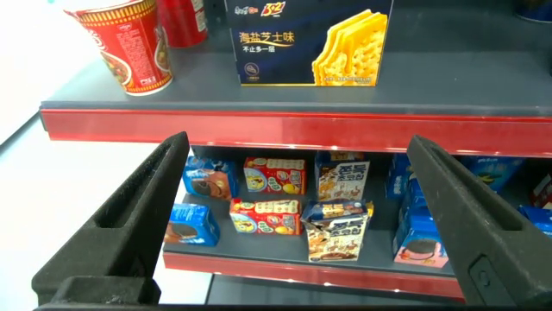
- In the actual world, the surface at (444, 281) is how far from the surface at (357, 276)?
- 0.166 metres
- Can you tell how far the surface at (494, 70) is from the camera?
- 0.330 metres
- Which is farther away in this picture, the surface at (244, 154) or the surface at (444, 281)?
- The surface at (244, 154)
